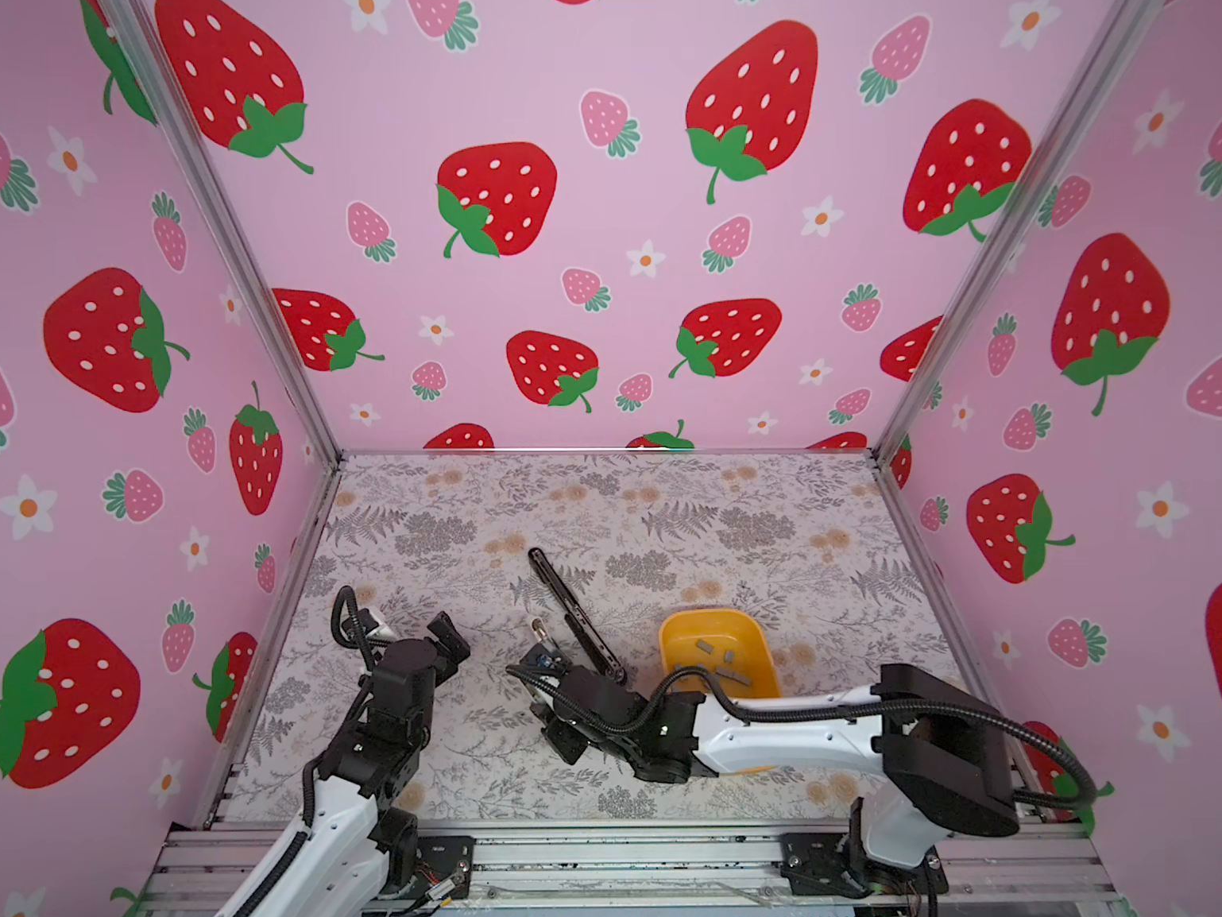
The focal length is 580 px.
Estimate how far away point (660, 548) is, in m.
1.089
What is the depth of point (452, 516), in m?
1.135
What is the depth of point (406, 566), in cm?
106.2
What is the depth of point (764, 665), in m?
0.868
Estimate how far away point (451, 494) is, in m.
1.173
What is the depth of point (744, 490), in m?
1.179
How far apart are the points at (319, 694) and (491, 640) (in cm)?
27.7
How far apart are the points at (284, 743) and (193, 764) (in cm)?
11.7
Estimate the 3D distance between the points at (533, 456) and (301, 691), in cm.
61.6
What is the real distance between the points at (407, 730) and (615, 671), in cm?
37.3
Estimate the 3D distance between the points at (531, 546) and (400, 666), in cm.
48.7
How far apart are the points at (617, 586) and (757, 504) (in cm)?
34.5
